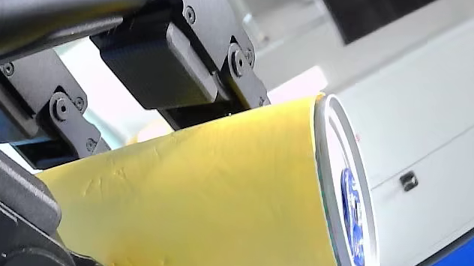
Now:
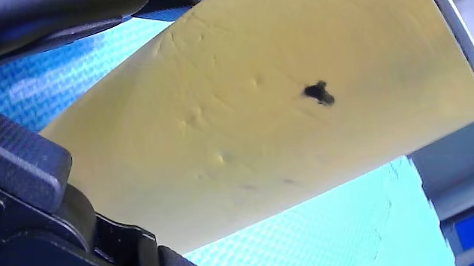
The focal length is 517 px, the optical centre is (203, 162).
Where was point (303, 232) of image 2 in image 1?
out of view
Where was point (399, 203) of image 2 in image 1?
out of view
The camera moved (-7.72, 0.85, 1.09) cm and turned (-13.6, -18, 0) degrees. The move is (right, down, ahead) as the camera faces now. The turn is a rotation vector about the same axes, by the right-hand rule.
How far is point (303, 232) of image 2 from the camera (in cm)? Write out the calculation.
In image 1: out of view, so can't triangulate
Depth by eye ≈ 29.9 cm
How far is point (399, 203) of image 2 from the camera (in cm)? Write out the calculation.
In image 1: out of view, so can't triangulate
Depth by eye ≈ 43.1 cm
